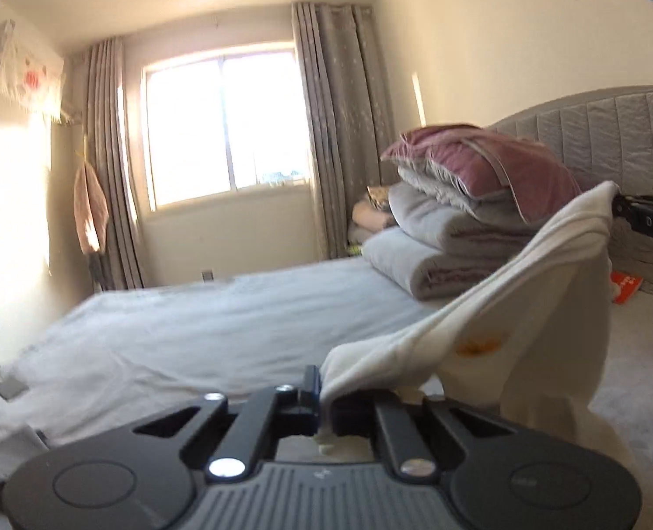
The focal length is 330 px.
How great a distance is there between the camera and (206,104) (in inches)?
96.21

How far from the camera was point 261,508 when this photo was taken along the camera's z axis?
44mm

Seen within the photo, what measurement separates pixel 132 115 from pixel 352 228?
6.957ft

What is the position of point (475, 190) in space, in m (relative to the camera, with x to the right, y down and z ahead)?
(0.360, -0.187, 0.724)

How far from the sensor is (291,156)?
2.676 metres

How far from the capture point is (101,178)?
206.9cm

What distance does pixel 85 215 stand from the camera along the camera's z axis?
1897mm

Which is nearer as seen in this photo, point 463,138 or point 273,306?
point 463,138

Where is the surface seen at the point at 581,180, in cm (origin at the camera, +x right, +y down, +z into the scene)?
(91.5, -33.1, 88.2)

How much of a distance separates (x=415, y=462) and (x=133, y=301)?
1.524 meters

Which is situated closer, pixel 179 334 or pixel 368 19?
pixel 179 334

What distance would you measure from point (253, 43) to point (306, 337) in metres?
2.718

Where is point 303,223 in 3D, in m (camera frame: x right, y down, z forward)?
(-0.186, -0.333, 2.630)

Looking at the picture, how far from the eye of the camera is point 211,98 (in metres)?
2.447

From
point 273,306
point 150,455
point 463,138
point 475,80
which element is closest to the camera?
point 150,455

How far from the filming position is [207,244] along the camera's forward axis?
2497 millimetres

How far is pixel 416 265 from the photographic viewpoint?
2.924ft

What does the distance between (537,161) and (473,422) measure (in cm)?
89.0

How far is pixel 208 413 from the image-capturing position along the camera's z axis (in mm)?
77

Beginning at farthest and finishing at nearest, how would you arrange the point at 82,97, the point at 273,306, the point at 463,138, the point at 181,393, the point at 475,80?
the point at 82,97
the point at 475,80
the point at 273,306
the point at 463,138
the point at 181,393

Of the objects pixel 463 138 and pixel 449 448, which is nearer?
pixel 449 448

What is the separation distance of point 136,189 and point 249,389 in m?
2.444

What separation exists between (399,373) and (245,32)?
10.270 ft
